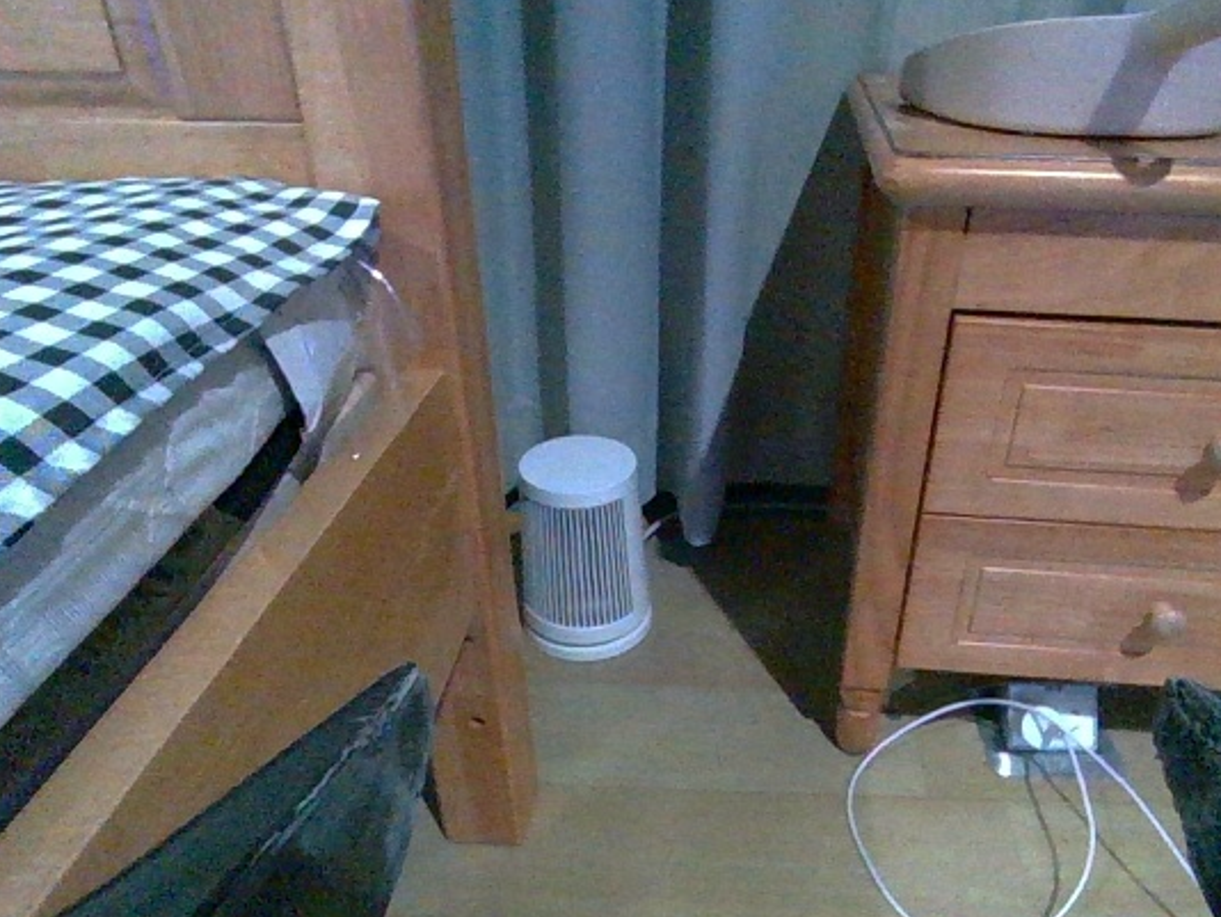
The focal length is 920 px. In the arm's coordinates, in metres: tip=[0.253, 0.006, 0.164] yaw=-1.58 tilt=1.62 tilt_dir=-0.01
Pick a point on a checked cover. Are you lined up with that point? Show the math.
Checked cover: pixel (140, 296)
Going straight down, the gripper lands: below the picture
Gap right in the picture: about -0.200 m
Gap up in the picture: about 0.224 m
Picture right, in the arm's axes = (cos(yaw), sin(yaw)) = (cos(-1.58), sin(-1.58)) = (-0.009, -1.000)
Picture up, in the arm's axes = (-sin(yaw), cos(yaw)) = (1.000, -0.009)
Move = gap right * picture right + gap up * picture up = -0.200 * (-0.009, -1.000) + 0.224 * (1.000, -0.009) = (0.226, 0.198) m
Goal = tip + move = (0.253, 0.006) + (0.226, 0.198) = (0.479, 0.204) m
Distance to move = sqrt(0.226^2 + 0.198^2) = 0.300 m
Lined up (within 0.02 m)? 0.300 >= 0.02, so no
